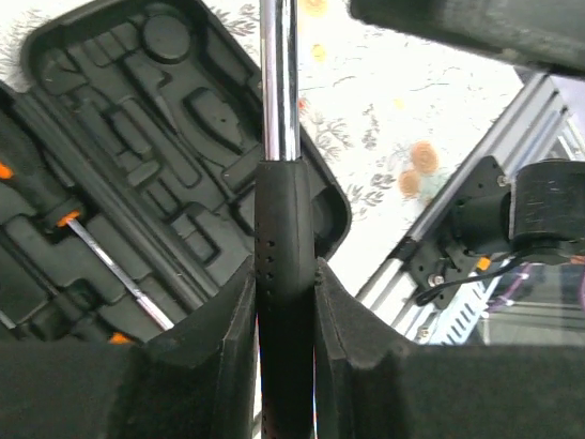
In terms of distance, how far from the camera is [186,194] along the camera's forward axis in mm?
307

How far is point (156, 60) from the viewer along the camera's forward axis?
313mm

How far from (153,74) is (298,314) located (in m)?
0.25

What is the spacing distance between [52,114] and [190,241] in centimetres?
12.0

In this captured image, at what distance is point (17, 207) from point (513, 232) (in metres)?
0.39

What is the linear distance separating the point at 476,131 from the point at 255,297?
476 millimetres

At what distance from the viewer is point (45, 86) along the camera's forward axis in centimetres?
26.7

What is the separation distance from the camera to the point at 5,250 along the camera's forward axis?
0.24 m

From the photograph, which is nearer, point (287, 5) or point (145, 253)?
point (287, 5)

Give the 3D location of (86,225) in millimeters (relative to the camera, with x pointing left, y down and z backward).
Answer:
(134, 4, -269)

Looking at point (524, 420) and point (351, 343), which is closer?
point (524, 420)

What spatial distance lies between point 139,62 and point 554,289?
0.55 metres

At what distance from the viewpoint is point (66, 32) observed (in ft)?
0.91

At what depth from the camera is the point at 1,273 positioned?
0.24 meters

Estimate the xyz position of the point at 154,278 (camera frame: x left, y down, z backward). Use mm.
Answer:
(95, 41, -288)

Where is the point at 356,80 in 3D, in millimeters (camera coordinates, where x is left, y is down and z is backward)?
(-66, -142, -425)

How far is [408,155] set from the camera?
446 mm

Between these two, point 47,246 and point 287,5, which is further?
point 47,246

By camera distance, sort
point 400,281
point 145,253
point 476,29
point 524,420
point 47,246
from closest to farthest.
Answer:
point 524,420 < point 476,29 < point 47,246 < point 145,253 < point 400,281

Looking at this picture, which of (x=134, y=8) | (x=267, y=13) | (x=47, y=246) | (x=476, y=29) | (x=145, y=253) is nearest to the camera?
(x=476, y=29)

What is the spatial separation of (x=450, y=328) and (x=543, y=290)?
0.579ft

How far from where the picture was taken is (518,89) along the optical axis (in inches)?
22.17

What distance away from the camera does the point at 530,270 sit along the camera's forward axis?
0.52 m
